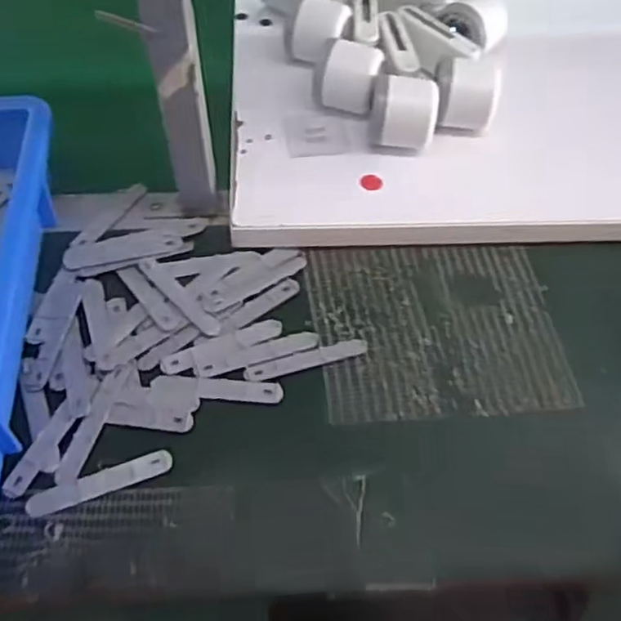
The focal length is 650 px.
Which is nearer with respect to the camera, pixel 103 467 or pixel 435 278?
pixel 103 467

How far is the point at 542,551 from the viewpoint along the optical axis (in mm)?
431

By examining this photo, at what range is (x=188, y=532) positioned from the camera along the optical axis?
0.418 metres

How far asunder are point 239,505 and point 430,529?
12.7 centimetres

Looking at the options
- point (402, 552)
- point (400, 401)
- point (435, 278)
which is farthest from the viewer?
point (435, 278)

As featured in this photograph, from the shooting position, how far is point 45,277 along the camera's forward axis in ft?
1.726

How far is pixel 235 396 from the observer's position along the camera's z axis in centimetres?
46.9

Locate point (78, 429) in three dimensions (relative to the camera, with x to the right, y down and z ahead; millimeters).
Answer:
(-162, 83, 451)

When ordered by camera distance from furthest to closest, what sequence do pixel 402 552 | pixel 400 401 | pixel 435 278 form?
1. pixel 435 278
2. pixel 400 401
3. pixel 402 552

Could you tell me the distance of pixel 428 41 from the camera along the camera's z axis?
0.604 meters

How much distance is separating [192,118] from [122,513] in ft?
0.942

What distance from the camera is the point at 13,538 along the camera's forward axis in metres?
0.415

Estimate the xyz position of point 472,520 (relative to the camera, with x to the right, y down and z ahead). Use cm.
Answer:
(10.9, 14.1, 43.3)

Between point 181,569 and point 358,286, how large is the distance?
0.254 metres

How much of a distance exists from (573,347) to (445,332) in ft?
0.327

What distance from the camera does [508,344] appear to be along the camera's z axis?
50.7 centimetres

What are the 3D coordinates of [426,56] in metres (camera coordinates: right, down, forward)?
(0.107, -0.233, 0.593)

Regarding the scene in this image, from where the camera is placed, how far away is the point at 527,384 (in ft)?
1.597

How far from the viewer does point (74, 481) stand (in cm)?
43.4

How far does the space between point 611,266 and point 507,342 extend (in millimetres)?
134

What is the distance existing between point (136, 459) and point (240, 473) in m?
0.072

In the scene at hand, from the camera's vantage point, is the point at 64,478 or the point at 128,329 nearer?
the point at 64,478

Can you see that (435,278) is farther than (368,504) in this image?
Yes
